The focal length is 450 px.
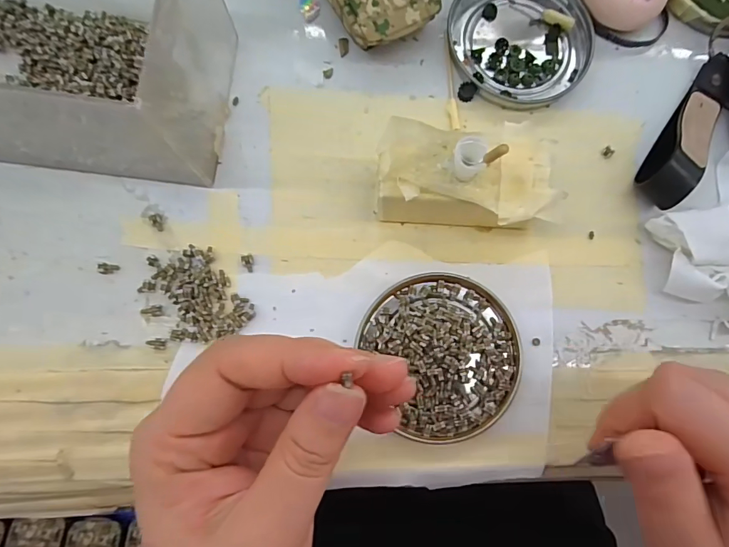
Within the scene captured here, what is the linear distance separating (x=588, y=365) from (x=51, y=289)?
26.5 cm

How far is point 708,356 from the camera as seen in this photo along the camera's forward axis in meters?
0.208

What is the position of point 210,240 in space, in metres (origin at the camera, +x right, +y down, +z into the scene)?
(-0.074, -0.014, 0.236)

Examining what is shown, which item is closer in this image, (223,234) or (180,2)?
(180,2)

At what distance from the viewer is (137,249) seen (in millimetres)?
236

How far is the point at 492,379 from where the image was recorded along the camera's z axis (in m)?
0.209

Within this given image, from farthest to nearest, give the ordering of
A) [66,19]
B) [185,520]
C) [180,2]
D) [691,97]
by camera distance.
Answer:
[66,19], [691,97], [180,2], [185,520]

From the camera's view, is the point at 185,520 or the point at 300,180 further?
the point at 300,180

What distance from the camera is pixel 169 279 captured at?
0.229m

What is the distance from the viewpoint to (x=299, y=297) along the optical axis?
0.227m

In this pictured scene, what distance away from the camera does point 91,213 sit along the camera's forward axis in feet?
0.792

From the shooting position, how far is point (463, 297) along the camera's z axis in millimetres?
222

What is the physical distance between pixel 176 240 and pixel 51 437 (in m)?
0.102

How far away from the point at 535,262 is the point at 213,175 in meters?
0.170

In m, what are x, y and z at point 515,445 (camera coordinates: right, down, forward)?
(0.075, 0.086, 0.206)

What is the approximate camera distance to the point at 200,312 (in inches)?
8.82

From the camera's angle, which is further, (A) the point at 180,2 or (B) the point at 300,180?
(B) the point at 300,180

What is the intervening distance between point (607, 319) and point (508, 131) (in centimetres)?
10.7

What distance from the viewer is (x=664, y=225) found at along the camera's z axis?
0.211m

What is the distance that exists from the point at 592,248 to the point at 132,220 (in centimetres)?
23.3

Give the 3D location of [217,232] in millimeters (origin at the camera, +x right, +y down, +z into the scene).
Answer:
(-71, -19, 238)

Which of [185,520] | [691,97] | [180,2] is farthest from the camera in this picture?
[691,97]

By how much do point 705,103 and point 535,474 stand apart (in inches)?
8.77
